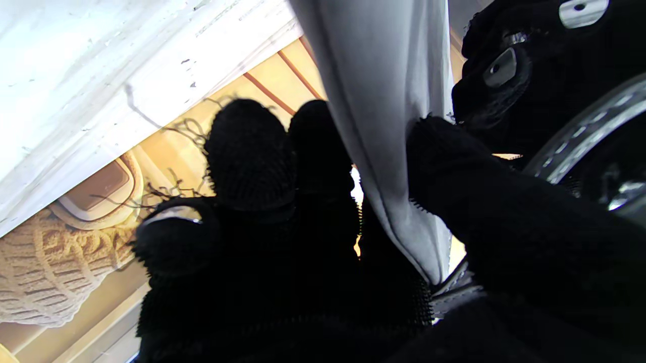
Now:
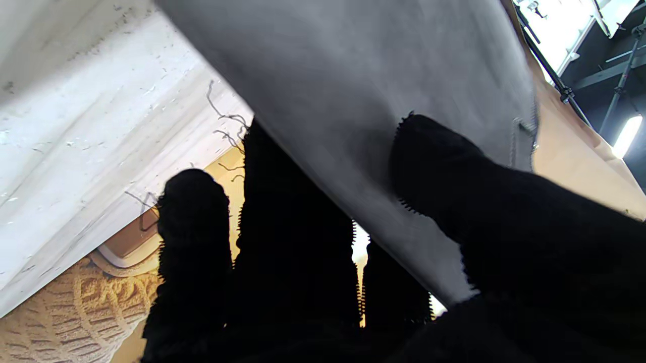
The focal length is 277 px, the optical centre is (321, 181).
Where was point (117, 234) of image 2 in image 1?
[79, 186]
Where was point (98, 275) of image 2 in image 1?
[60, 227]
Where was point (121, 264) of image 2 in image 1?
[85, 217]
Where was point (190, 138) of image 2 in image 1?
[149, 84]
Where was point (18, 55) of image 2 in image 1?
out of view
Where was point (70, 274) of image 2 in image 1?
[30, 226]
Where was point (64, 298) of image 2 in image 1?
[24, 249]
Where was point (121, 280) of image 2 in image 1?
[86, 233]
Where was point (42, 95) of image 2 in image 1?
out of view
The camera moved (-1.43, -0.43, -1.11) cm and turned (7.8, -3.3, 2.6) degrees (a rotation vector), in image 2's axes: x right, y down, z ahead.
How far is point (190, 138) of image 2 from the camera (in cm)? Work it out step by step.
In image 1: (149, 84)
Lens distortion: small
Corrected for the turn = (149, 84) rotated by (-7.8, 3.3, -2.6) degrees = (173, 134)
Shift in x = 173 - 190 = -17 px
Pixels from centre = 173 - 321 = -148 px
Depth = (focal length * move right - pixels from centre * move ahead) / shift = (277 * (-1.43) - (-148) * (-1.11)) / (-17) = (-396.11 - 164.28) / (-17) = -560.39 / (-17) = 33.0 cm
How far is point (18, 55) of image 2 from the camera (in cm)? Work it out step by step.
In image 1: out of view, so can't triangulate
Depth by eye ~ 10.7 cm
